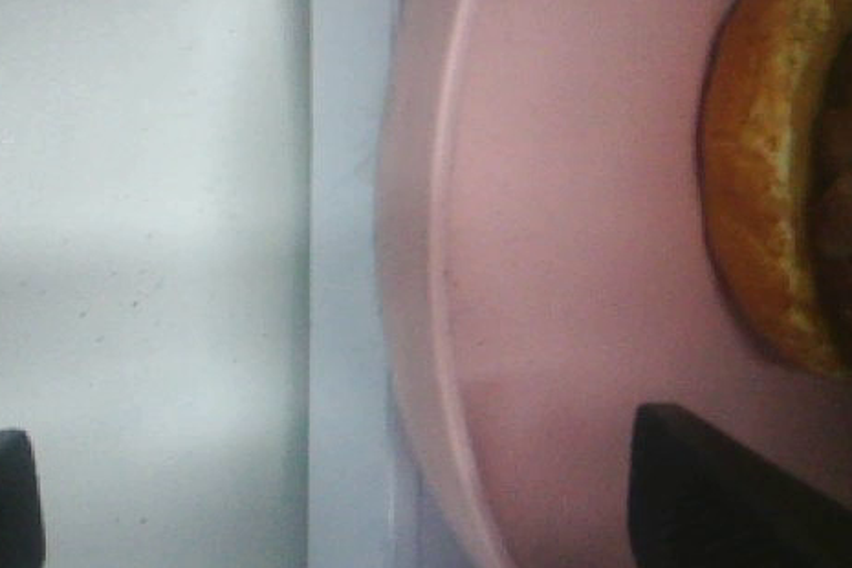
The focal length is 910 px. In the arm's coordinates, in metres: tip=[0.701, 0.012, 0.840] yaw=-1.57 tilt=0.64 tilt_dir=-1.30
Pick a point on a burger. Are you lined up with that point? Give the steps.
Burger: at (803, 118)
Going straight down, the gripper lands at: (95, 337)
Offset right in the picture ≈ 0.110 m
Offset up in the picture ≈ 0.043 m
Picture right, in the arm's axes = (cos(yaw), sin(yaw)) = (cos(-1.57), sin(-1.57)) = (0.001, -1.000)
Picture up, in the arm's axes = (-sin(yaw), cos(yaw)) = (1.000, 0.001)
Move = offset right * picture right + offset up * picture up = 0.110 * (0.001, -1.000) + 0.043 * (1.000, 0.001) = (0.043, -0.110) m
Goal = tip + move = (0.701, 0.012) + (0.043, -0.110) = (0.744, -0.098) m
Length of the move = sqrt(0.043^2 + (-0.110)^2) = 0.118 m
Lined up (within 0.02 m)? 0.118 >= 0.02, so no
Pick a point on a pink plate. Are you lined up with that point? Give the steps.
Pink plate: at (554, 301)
Going straight down, the gripper lands at: (95, 337)
Offset right in the picture ≈ 0.076 m
Offset up in the picture ≈ 0.006 m
Picture right, in the arm's axes = (cos(yaw), sin(yaw)) = (cos(-1.57), sin(-1.57)) = (0.001, -1.000)
Picture up, in the arm's axes = (-sin(yaw), cos(yaw)) = (1.000, 0.001)
Move = offset right * picture right + offset up * picture up = 0.076 * (0.001, -1.000) + 0.006 * (1.000, 0.001) = (0.006, -0.076) m
Goal = tip + move = (0.701, 0.012) + (0.006, -0.076) = (0.707, -0.064) m
Length of the move = sqrt(0.006^2 + (-0.076)^2) = 0.076 m
Lined up (within 0.02 m)? 0.076 >= 0.02, so no
